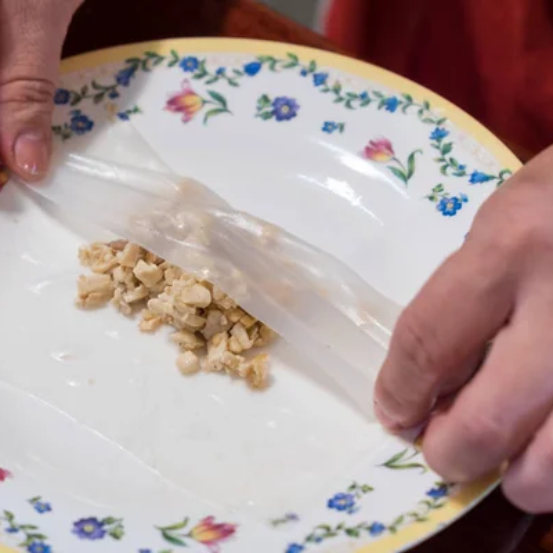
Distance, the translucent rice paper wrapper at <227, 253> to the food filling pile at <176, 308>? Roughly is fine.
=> Roughly 3 centimeters.
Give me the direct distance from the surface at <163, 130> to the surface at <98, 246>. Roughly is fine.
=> Roughly 6 centimeters.
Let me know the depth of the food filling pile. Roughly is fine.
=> Roughly 44 centimeters.
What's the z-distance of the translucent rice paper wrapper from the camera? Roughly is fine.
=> Roughly 45 centimeters.
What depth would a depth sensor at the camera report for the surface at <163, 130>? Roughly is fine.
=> Roughly 51 centimeters.
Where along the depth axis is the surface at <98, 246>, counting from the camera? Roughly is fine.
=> Roughly 47 centimeters.
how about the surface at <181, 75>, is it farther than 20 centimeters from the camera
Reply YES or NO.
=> YES.
